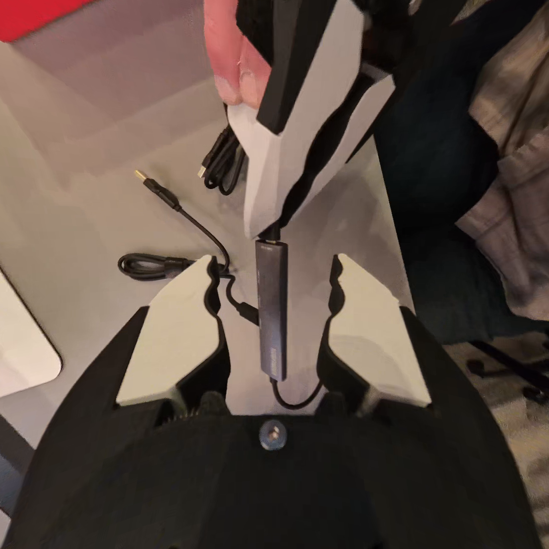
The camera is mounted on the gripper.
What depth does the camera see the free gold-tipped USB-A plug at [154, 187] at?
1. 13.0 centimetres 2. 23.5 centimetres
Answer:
2
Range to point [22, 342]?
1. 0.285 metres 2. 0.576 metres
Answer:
1
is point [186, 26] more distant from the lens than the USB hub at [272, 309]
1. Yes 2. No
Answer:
1
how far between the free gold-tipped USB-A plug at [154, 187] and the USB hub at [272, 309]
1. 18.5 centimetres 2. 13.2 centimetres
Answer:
1
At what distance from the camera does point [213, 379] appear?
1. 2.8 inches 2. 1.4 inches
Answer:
1
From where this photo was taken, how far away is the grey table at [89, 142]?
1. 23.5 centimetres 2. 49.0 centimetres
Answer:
1
